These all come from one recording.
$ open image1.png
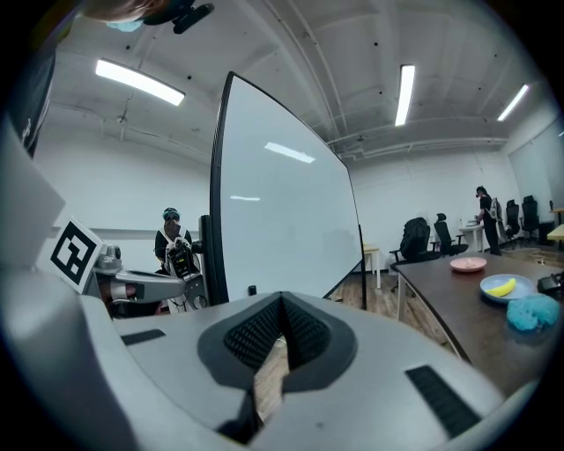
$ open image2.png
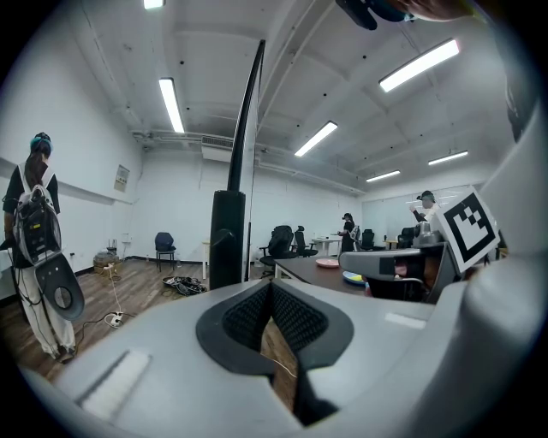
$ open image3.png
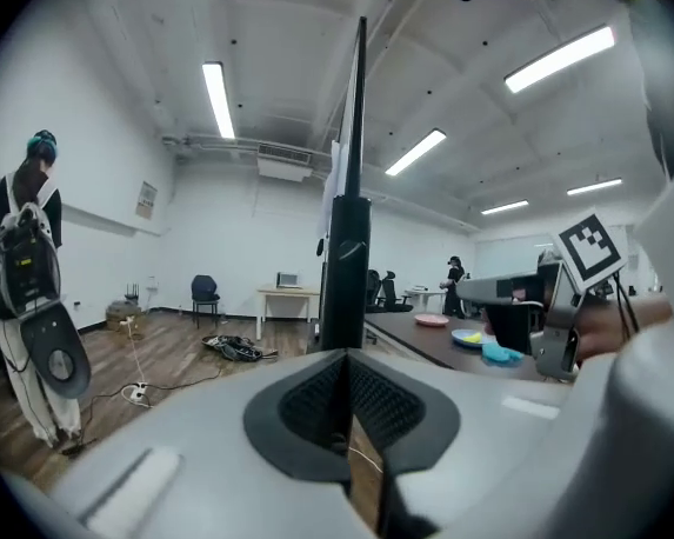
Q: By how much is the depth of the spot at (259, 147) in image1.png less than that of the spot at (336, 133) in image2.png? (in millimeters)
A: 2743 millimeters
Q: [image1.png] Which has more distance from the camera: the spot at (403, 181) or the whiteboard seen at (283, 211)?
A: The spot at (403, 181)
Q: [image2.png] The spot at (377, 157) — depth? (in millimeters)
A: About 3861 millimeters
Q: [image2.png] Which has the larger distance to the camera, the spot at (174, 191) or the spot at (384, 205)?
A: The spot at (384, 205)
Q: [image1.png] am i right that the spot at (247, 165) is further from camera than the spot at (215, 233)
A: Yes
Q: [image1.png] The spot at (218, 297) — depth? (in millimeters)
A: About 220 millimeters
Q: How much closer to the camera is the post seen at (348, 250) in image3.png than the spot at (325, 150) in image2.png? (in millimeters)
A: 3841 millimeters
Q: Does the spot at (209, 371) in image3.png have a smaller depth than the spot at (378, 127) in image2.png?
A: Yes
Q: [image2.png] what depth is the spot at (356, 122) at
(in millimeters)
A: About 2546 millimeters
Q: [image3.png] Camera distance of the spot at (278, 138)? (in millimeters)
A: About 2849 millimeters
